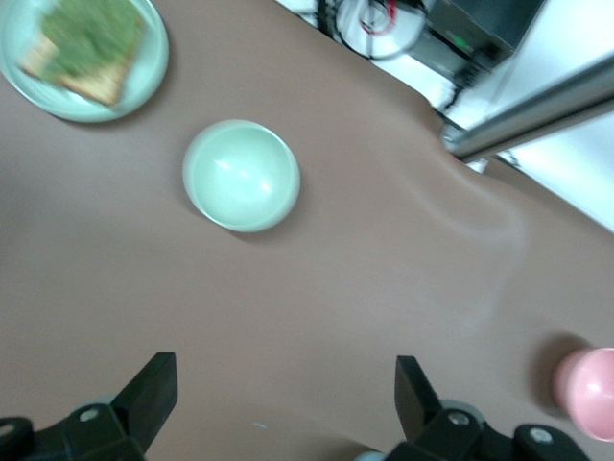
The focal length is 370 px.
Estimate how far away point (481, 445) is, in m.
0.097
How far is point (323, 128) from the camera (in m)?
0.536
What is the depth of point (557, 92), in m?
0.338
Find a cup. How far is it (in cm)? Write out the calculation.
Location: (582, 378)
Edge pixels: (583, 349), (583, 431)
Span in the image = 431 - 349 = 82 px
True span ~ 11.9 cm
Depth = focal length * true span / span in the image = 370 * 11.9 / 82 = 53.7 cm
